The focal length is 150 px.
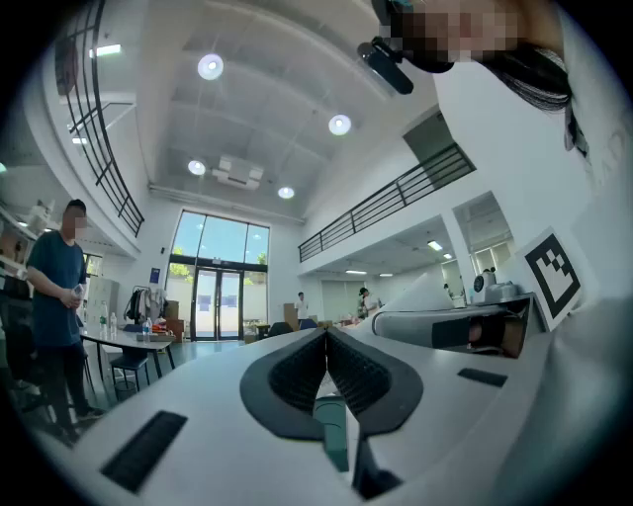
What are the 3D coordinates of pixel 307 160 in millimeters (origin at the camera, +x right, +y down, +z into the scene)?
(-458, -2980, 4313)

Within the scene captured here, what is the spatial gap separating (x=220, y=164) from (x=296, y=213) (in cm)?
320.3

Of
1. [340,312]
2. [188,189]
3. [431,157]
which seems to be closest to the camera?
[431,157]

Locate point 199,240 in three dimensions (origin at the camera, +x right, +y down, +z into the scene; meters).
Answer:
(-3.700, -0.397, 3.791)

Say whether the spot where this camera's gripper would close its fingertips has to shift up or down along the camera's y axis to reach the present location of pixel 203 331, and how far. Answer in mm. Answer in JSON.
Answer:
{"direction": "down", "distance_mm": 2106}

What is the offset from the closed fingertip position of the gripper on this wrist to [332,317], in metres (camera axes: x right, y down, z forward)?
(0.422, 2.381, 5.292)

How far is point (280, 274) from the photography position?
4.886 m

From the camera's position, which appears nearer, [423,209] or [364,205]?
[423,209]

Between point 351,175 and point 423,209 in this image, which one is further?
point 351,175

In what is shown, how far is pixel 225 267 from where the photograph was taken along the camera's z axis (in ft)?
13.394

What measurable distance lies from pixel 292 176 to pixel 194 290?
4712 mm

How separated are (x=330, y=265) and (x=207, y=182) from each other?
495.5 cm

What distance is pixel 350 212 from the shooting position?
3.999 m

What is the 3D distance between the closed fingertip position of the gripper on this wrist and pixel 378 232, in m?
3.443

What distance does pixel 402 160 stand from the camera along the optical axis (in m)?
2.993

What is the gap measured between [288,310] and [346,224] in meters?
3.166

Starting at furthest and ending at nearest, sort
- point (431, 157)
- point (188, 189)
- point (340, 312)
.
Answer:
point (340, 312)
point (188, 189)
point (431, 157)

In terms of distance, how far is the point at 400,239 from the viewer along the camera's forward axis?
3.225 metres

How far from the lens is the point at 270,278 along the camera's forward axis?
465.3 centimetres

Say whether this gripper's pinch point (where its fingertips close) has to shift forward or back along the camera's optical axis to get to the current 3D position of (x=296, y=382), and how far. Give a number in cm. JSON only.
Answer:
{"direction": "back", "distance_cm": 4.3}

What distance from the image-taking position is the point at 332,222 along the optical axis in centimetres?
441.4

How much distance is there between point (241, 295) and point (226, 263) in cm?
108.6

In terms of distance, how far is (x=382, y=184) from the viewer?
3.343 metres

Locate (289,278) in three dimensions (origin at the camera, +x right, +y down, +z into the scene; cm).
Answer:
(-110.2, 84.4, 502.3)

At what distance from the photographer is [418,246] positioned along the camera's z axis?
3.673 m

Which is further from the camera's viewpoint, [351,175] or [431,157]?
[351,175]

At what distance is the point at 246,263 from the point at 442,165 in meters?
5.783
